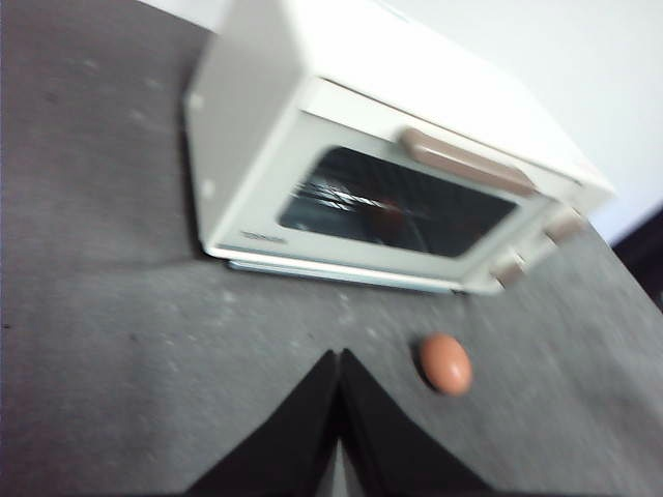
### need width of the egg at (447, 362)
It's about 4.7 cm across.

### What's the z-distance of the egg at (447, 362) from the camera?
The egg at (447, 362) sits about 44.6 cm away.

